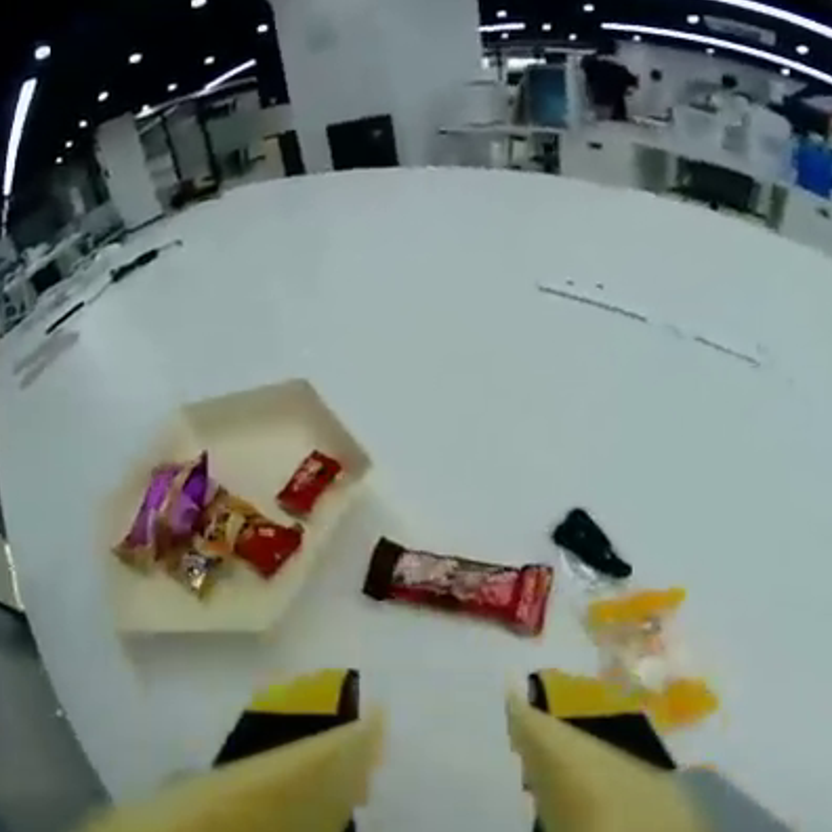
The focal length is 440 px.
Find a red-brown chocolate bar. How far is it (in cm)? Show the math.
Location: (503, 593)
Edges: (370, 565), (547, 603)
Size in the image = sqrt((547 - 370)^2 + (603 - 565)^2) = 181 px
Real size ≈ 9.5 cm
Distance = focal length * real size / size in the image = 440 * 9.5 / 181 = 23.1 cm
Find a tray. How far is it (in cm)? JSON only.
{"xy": [255, 433], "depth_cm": 32.3}
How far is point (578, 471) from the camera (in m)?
0.276
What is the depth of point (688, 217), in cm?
63.0
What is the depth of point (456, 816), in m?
0.157
